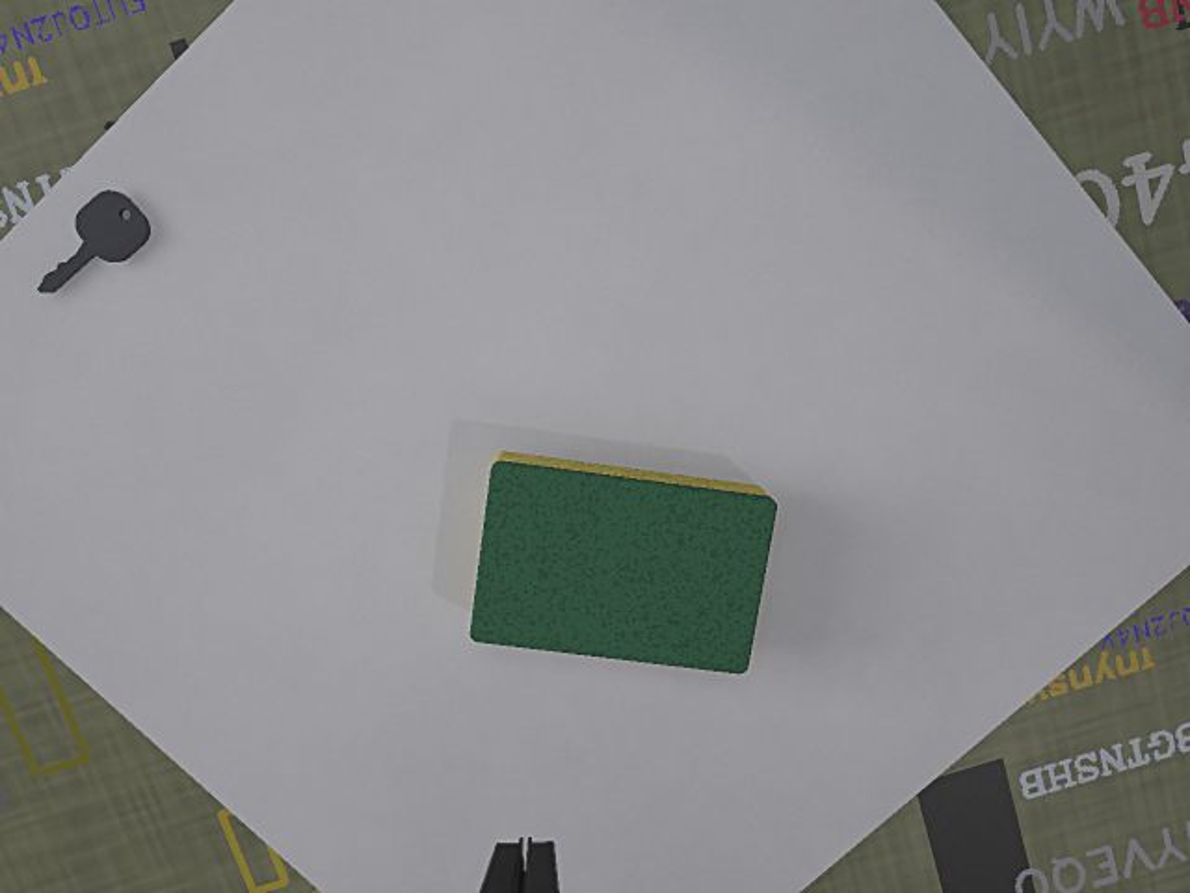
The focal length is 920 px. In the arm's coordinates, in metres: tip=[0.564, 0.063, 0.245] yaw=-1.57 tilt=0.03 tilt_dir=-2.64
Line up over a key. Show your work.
Key: at (101, 237)
Spot straight below the gripper: (545, 547)
Gap right in the image ≈ -0.157 m
Gap up in the image ≈ 0.114 m
Image right, in the arm's axes = (cos(yaw), sin(yaw)) = (cos(-1.57), sin(-1.57)) = (0.001, -1.000)
Image up, in the arm's axes = (-sin(yaw), cos(yaw)) = (1.000, 0.001)
Move = gap right · image right + gap up · image up = -0.157 · (0.001, -1.000) + 0.114 · (1.000, 0.001) = (0.114, 0.157) m
New position = tip + move = (0.564, 0.063) + (0.114, 0.157) = (0.678, 0.220) m
Distance to move = √(0.114² + 0.157²) = 0.194 m
Already lined up (within 0.02 m)? 0.194 ≥ 0.02, so no
